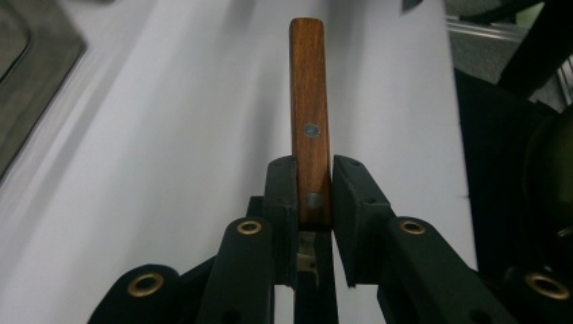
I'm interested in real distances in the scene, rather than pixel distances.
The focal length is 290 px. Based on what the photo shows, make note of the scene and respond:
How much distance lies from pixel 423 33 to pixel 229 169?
18.3 cm

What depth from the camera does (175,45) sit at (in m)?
0.211

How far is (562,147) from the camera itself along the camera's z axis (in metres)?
0.210

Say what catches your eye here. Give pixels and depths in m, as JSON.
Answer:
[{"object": "riveted handle", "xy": [308, 107], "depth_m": 0.099}]

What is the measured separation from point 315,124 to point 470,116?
261mm

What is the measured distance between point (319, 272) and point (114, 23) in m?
0.237

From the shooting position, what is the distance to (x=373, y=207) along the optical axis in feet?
0.228

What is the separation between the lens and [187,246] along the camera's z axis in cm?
15.0

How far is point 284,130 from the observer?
182 mm

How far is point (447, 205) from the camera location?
16.4cm

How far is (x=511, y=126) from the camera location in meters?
0.282

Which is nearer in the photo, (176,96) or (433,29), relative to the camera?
(176,96)

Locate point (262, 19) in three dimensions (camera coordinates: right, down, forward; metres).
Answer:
(-0.017, -0.110, 0.225)

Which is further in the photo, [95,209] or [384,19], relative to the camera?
[384,19]

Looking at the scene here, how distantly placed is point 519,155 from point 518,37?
1191mm

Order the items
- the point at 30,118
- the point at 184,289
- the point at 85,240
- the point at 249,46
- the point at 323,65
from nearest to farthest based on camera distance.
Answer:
the point at 184,289
the point at 323,65
the point at 85,240
the point at 30,118
the point at 249,46

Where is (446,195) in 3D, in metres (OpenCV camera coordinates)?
(0.093, 0.019, 0.167)

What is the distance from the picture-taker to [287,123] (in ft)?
0.604
